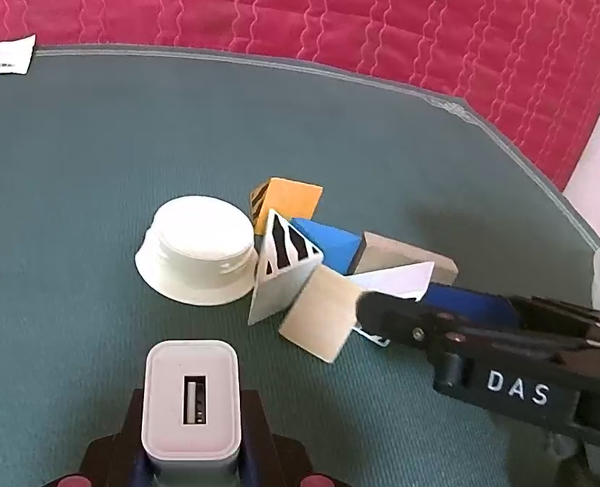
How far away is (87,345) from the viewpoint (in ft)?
0.56

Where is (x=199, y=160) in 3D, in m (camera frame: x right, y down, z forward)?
(-0.069, -0.060, 0.308)

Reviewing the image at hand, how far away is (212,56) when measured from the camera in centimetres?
50.6

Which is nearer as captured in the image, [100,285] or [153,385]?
[153,385]

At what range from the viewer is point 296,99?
452 mm

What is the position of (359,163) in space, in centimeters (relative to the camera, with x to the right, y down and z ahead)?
(5.2, -6.8, 37.5)

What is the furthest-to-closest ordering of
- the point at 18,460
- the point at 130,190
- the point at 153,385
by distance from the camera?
the point at 130,190, the point at 18,460, the point at 153,385

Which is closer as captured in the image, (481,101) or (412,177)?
(412,177)

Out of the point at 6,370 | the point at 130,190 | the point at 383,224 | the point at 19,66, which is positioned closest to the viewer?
the point at 6,370

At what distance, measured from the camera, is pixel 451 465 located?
178mm

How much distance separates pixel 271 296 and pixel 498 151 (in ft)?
1.53

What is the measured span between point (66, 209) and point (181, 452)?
0.648ft

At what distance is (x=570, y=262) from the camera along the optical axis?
0.38 meters

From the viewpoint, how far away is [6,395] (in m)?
0.14

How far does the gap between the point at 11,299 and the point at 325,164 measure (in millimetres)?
253

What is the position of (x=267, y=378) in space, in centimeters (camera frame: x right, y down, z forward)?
(-1.3, 5.8, 18.7)

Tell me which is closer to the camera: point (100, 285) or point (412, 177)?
point (100, 285)

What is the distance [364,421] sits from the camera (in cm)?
18.5

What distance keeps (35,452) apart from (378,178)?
31.4 centimetres

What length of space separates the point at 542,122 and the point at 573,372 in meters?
0.89

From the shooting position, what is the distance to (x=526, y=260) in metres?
0.35

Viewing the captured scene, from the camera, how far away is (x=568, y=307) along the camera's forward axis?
19.4 cm

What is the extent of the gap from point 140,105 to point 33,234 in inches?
7.36
